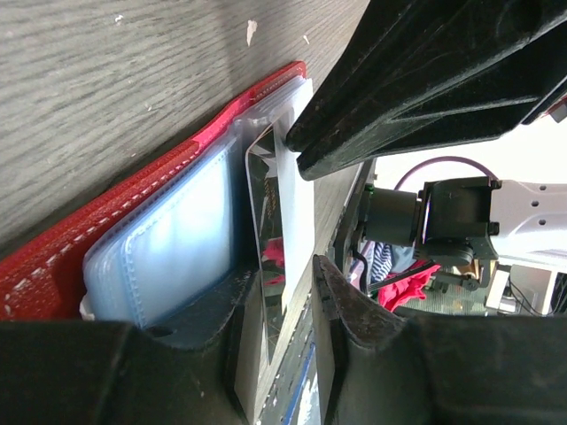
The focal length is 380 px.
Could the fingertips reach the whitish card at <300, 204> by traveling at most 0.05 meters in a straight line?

yep

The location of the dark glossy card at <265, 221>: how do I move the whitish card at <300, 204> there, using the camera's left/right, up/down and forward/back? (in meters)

0.013 to the left, 0.007 down, 0.035 back

